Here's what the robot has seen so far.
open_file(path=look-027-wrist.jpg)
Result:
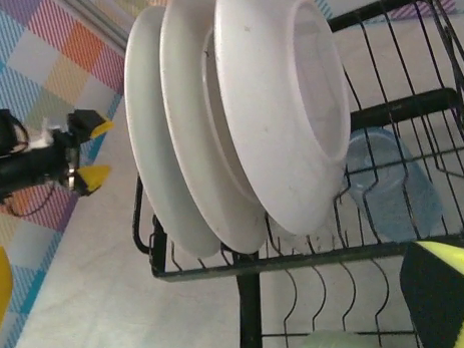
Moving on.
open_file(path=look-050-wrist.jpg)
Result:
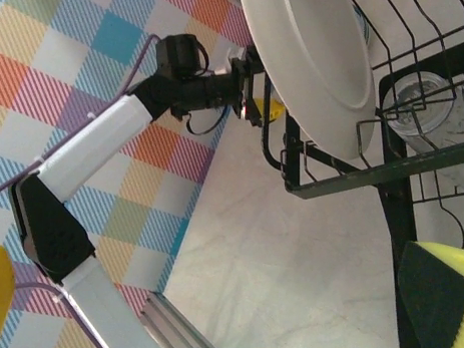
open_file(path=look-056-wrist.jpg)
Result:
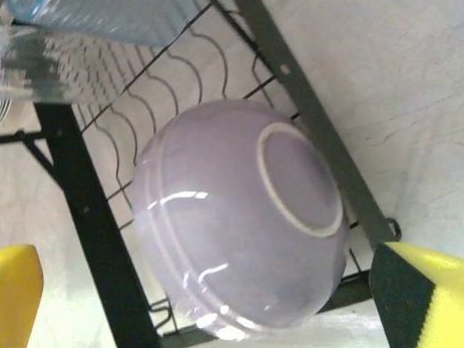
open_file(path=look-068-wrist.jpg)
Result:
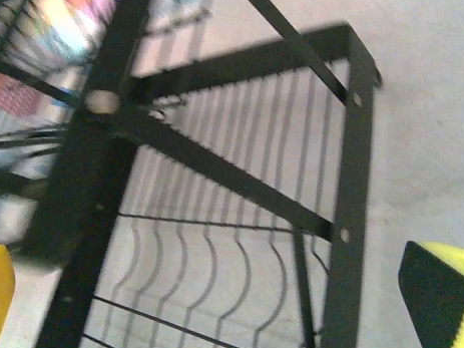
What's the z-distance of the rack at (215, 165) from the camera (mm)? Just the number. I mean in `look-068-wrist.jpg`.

171

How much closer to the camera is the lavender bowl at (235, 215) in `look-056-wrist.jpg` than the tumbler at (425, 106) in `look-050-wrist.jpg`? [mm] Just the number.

126

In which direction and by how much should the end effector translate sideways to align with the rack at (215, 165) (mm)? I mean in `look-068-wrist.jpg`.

5 right

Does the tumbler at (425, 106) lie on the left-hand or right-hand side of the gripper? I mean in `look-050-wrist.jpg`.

right

